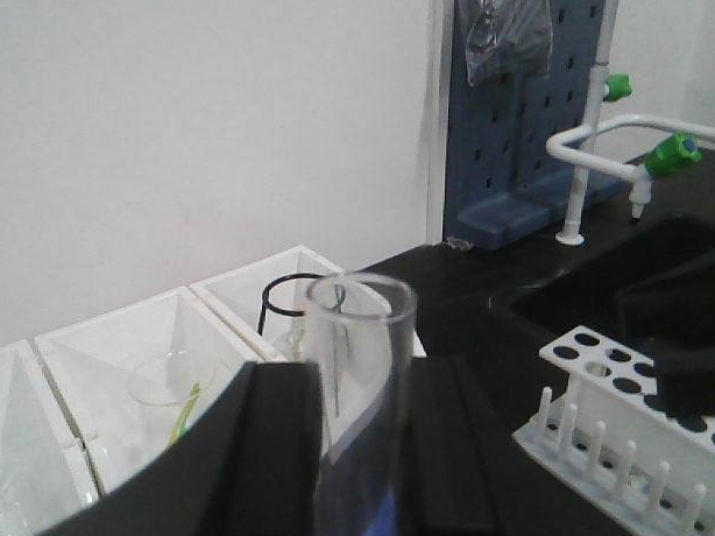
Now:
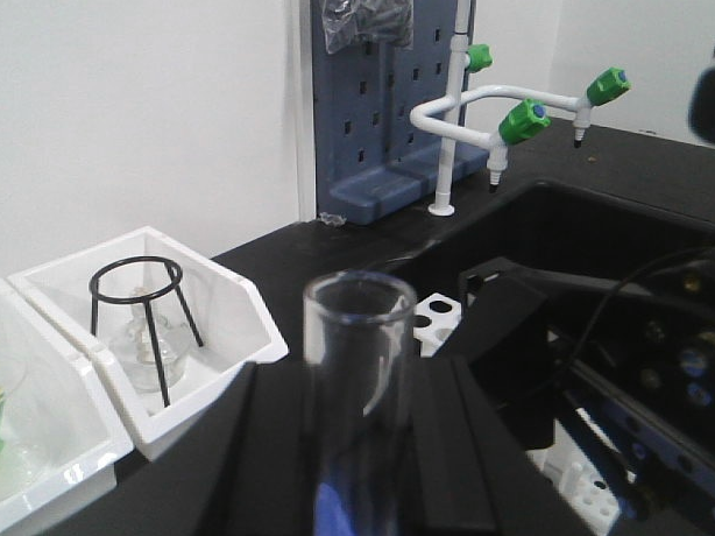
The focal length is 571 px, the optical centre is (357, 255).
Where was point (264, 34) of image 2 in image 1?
[409, 68]
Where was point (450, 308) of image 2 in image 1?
[596, 341]
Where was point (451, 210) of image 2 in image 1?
[580, 239]
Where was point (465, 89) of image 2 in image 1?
[600, 118]
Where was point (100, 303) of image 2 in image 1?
[268, 312]
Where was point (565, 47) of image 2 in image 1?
[701, 72]
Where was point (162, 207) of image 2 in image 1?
[309, 228]
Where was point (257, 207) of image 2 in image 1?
[389, 230]
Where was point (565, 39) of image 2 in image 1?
[701, 64]
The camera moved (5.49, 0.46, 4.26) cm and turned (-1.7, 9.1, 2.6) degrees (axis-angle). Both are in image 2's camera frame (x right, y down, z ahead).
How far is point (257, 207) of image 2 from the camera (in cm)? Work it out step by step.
Same point in image 1: (389, 230)
Lens distortion: small
Without the rotation = (389, 230) rotated by (1.7, -9.1, -2.6) degrees = (297, 213)
Disparity in x = 297 − 257 = 40 px
Pixels from centre = 297 − 357 = -60 px
Depth = (focal length × move right − pixels from centre × move ahead) ÷ disparity = (571 × 5.49 − (-60) × 4.26) ÷ 40 = (3134.79 − (-255.6)) ÷ 40 = 3390.39 ÷ 40 = 84.8 cm
